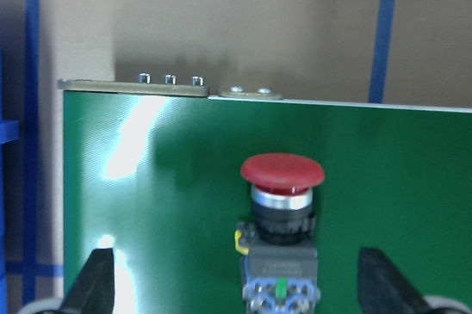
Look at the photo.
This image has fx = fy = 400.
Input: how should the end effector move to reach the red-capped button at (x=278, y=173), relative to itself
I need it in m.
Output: right by 0.022m, then up by 0.022m, then forward by 0.045m
